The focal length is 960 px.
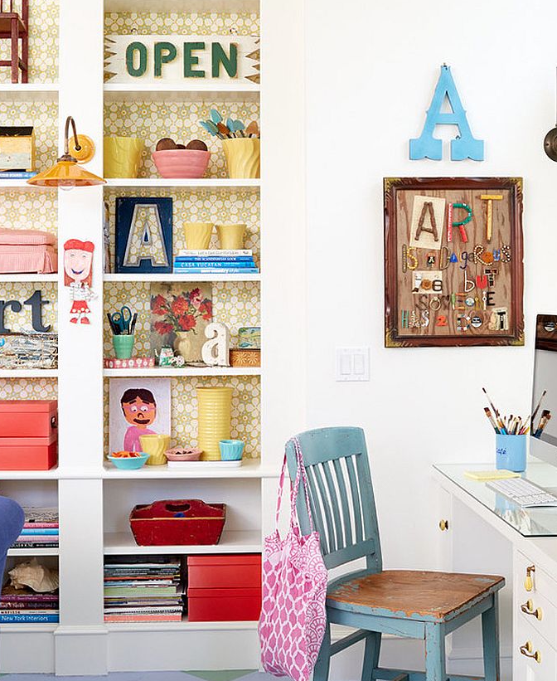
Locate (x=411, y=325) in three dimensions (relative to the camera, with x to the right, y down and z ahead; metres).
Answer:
(0.45, -0.05, 3.29)

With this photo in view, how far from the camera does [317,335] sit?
3.30 m

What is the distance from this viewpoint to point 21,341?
140 inches

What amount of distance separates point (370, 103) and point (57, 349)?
1.43m

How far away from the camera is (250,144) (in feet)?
11.6

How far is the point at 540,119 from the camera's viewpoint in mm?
3345

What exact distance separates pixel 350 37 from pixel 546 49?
683 mm

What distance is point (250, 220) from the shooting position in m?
3.75

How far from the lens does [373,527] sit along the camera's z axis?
10.1 feet

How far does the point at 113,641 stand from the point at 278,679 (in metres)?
0.60

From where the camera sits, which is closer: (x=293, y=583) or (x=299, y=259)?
(x=293, y=583)

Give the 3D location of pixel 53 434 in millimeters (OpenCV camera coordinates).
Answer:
(-821, 342, 3505)

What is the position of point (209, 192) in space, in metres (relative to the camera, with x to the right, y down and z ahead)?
(-0.27, -0.57, 3.72)

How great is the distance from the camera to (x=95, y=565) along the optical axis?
3397 millimetres

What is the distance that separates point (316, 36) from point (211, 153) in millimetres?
680

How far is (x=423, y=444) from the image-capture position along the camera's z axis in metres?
3.32

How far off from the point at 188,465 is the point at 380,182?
47.7 inches

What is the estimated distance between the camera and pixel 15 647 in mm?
3379

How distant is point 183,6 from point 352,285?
4.15ft

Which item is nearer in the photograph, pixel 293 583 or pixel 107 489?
pixel 293 583
